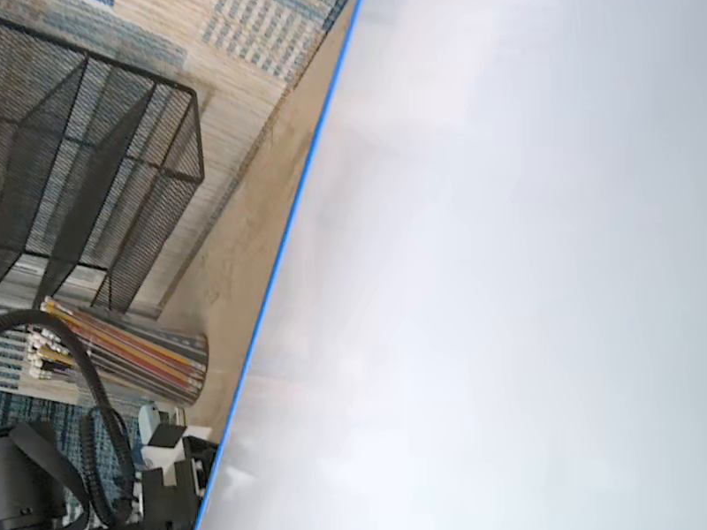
Depth estimate for the spot at (260, 101), please. I need it in m.
0.704

What's the range from the camera to the spot at (134, 144)? I need it in m.
0.669

How far from the camera would you say the spot at (201, 347) is? I need it in m.
0.677

camera to the spot at (13, 300) distance pls
I need it in m.
0.814

How much depth separates the spot at (154, 94) from the spot at (18, 359)? I need it in m.
0.146

Tell me the distance from the camera to the spot at (87, 503). I need it in m.
0.331

